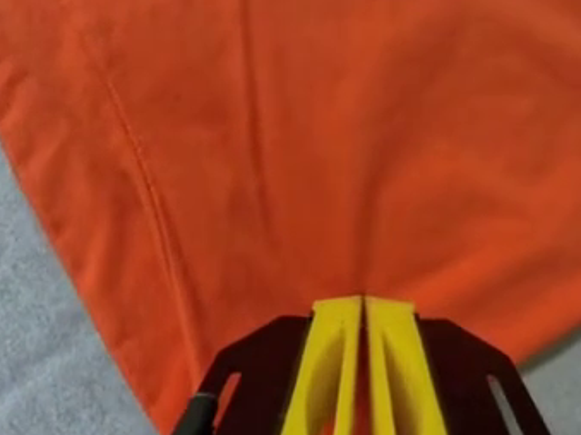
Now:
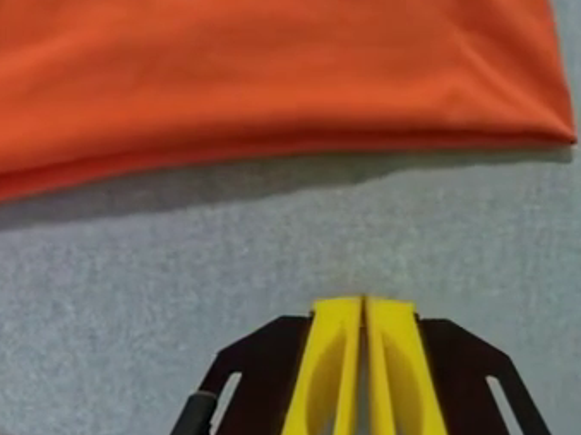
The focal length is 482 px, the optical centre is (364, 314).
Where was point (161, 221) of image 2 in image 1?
[565, 361]
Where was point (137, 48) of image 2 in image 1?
[535, 249]
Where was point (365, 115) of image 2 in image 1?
out of view
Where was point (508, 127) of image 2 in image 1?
out of view
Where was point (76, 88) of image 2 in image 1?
[502, 300]
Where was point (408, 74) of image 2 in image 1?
out of view
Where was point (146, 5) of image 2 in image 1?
[521, 206]
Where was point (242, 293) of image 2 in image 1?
out of view
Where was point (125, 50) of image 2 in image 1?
[527, 254]
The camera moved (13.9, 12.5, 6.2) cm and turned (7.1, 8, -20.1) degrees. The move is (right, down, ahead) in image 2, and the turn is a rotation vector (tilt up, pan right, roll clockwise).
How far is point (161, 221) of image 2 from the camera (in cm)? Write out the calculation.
Match in image 1: (565, 361)
Lens distortion: too large to triangulate
Estimated depth ≈ 19.1 cm
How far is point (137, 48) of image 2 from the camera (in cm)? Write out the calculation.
Match in image 1: (535, 249)
Lens distortion: too large to triangulate
Estimated depth ≈ 16.1 cm
